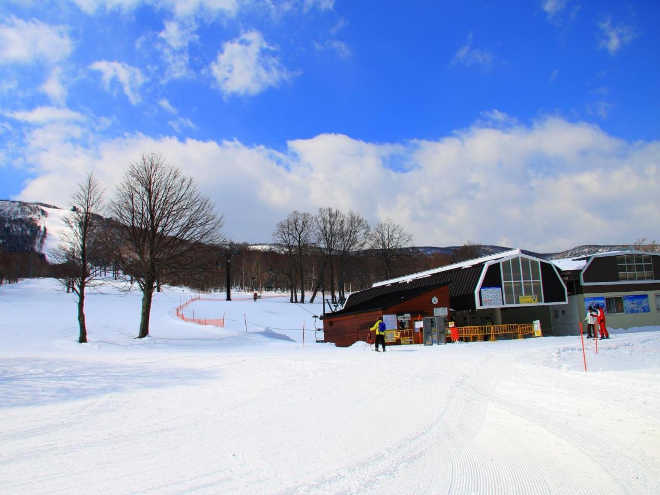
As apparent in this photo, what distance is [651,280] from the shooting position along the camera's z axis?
3950cm

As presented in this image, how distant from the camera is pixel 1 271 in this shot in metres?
75.4

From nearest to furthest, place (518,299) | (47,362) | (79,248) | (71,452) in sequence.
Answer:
(71,452)
(47,362)
(79,248)
(518,299)

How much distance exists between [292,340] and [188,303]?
88.5ft

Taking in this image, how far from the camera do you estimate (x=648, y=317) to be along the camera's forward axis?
38.9 meters

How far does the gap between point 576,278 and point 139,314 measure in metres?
39.3

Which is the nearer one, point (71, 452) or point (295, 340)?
point (71, 452)

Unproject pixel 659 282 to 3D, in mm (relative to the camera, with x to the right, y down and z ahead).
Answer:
(29221, 3135, 39688)

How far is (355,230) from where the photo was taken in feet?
221

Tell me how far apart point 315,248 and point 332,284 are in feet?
24.3

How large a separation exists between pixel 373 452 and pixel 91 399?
22.9 feet

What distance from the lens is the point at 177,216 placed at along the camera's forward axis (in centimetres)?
2731

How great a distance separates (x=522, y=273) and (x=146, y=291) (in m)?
26.9

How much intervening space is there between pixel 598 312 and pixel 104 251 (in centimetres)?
2890

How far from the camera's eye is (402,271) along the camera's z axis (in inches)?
2709

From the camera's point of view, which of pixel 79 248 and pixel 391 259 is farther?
pixel 391 259

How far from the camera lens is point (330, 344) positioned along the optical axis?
103 ft

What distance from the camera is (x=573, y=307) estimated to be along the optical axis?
1523 inches

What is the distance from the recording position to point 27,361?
15.5 m

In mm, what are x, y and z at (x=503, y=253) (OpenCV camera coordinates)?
(13678, 508, 35250)

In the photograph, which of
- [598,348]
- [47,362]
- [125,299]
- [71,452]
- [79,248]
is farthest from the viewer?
[125,299]

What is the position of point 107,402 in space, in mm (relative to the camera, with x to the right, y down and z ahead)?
(-4638, 3240, 9320)
